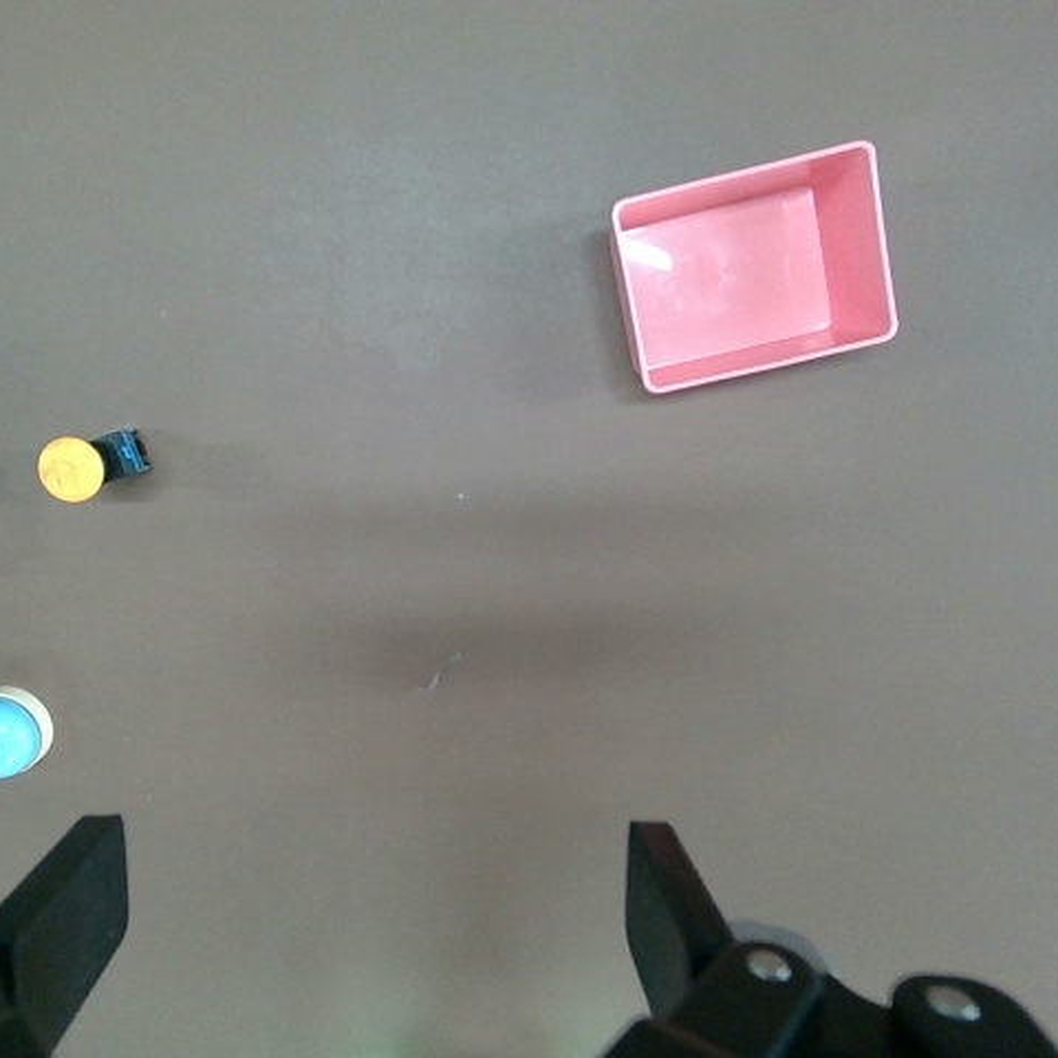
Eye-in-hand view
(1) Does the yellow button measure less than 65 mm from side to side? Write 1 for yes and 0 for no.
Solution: 1
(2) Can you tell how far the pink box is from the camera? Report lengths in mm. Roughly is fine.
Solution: 536 mm.
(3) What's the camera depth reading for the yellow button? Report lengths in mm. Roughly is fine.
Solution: 505 mm.
